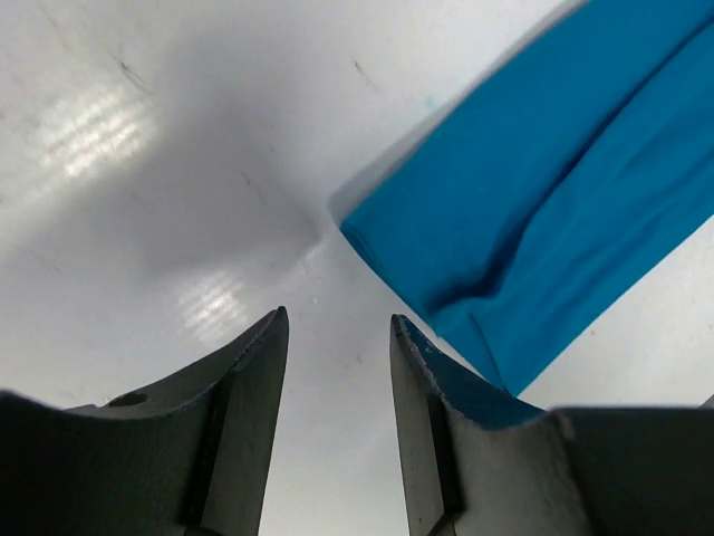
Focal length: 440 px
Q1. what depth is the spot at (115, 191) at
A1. I'd estimate 16.1 cm.

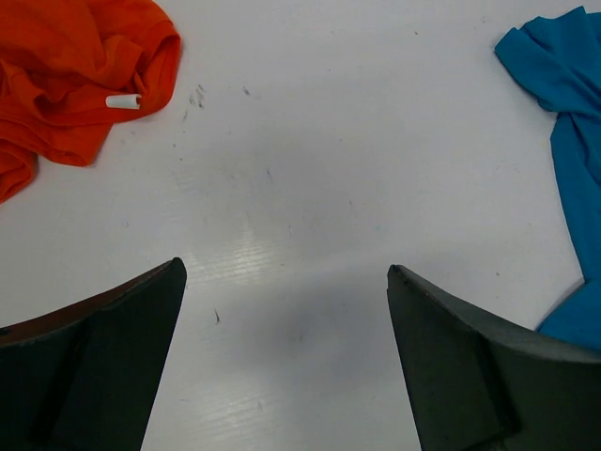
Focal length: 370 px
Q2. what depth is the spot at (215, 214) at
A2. I'd estimate 35.2 cm.

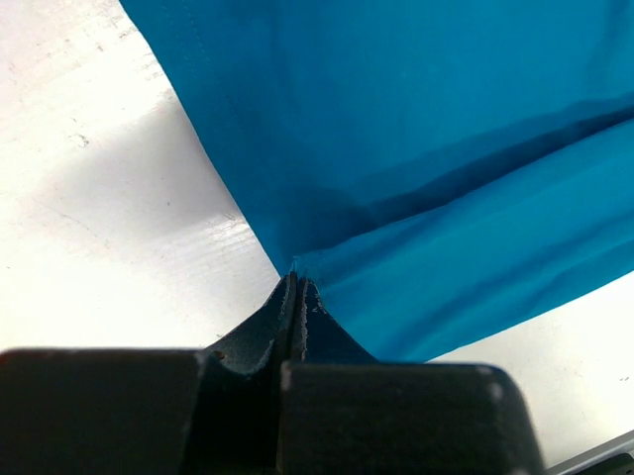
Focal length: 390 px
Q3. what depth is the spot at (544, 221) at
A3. I'd estimate 20.5 cm.

